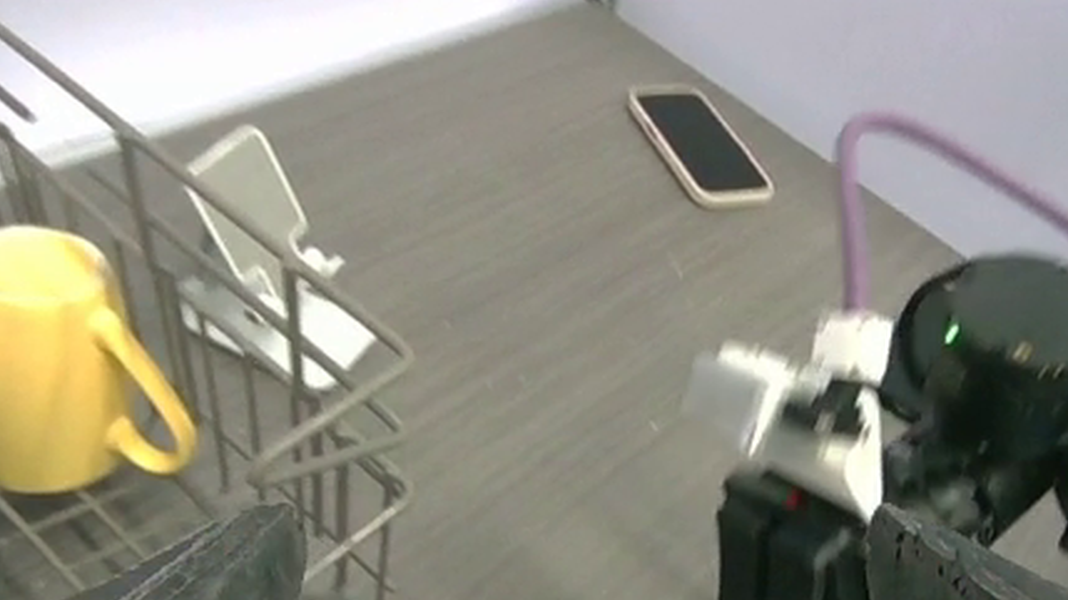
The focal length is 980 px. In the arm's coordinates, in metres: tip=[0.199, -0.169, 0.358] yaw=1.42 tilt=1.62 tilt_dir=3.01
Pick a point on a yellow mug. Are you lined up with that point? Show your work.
Yellow mug: pixel (41, 352)
Spot straight below the gripper: below the image
Error right in the image: about -0.193 m
Error up in the image: about 0.206 m
Image right, in the arm's axes = (cos(yaw), sin(yaw)) = (cos(1.42), sin(1.42)) = (0.150, 0.989)
Image up, in the arm's axes = (-sin(yaw), cos(yaw)) = (-0.989, 0.150)
Move = error right * image right + error up * image up = -0.193 * (0.150, 0.989) + 0.206 * (-0.989, 0.150) = (-0.233, -0.160) m
Goal = tip + move = (0.199, -0.169) + (-0.233, -0.160) = (-0.034, -0.329) m
Length of the move = sqrt((-0.233)^2 + (-0.160)^2) = 0.283 m
Lined up (within 0.02 m)? 0.283 >= 0.02, so no
